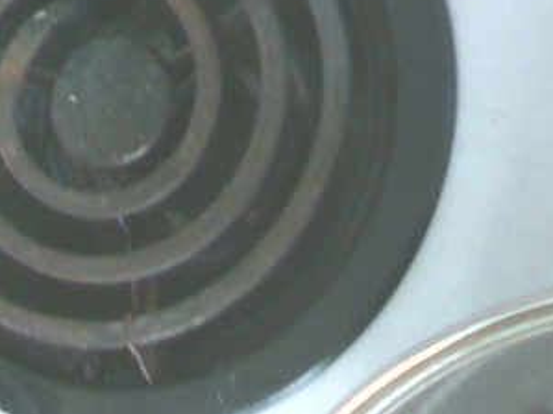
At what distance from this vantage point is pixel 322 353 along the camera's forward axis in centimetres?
28.6

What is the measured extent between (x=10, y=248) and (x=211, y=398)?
0.068 metres

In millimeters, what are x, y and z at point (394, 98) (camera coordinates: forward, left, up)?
(288, -30, 28)

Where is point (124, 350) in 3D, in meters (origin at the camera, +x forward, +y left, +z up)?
(0.300, 0.040, -0.038)

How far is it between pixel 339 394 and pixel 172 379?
44mm

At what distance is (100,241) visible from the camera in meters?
0.304

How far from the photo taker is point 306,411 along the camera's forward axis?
290 millimetres

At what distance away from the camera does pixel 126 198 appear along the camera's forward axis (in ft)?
0.985

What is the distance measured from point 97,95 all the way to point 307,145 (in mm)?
61

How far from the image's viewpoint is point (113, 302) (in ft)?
0.986

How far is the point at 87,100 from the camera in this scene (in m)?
0.311

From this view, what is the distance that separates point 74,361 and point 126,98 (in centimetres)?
7.2

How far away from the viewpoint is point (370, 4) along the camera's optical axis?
292 millimetres

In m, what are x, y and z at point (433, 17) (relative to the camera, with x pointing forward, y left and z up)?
(0.289, -0.040, 0.049)

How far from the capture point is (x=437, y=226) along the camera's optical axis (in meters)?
0.286

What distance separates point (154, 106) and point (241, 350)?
0.069 metres

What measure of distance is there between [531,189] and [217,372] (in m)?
0.094

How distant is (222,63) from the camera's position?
0.297 meters
